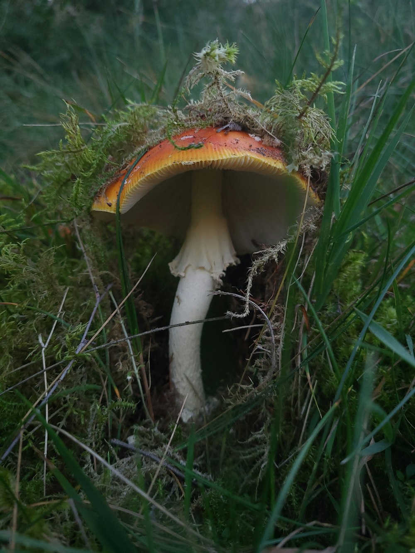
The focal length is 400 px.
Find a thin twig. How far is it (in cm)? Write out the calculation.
Pixel: (44, 373)
Edge pixels: (44, 494), (67, 288)
Size in pixels = √((67 - 44)² + (494 - 288)²) = 207 px
Real size ≈ 8.9 cm
Distance from the camera = focal length · real size / size in pixels = 400 · 8.9 / 207 = 17.2 cm
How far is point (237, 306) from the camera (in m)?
0.211
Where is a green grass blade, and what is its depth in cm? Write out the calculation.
Pixel: (124, 265)
Edge pixels: (135, 351), (139, 154)
Size in pixels = √((139 - 135)² + (351 - 154)²) = 197 px
Real size ≈ 9.1 cm
Distance from the camera = focal length · real size / size in pixels = 400 · 9.1 / 197 = 18.5 cm
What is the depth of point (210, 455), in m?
0.166
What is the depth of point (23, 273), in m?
0.189
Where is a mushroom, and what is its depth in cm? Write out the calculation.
Pixel: (207, 222)
Edge pixels: (182, 417), (225, 131)
Size in pixels = √((225 - 182)² + (417 - 131)²) = 289 px
Real size ≈ 14.6 cm
Distance from the camera = focal length · real size / size in pixels = 400 · 14.6 / 289 = 20.2 cm
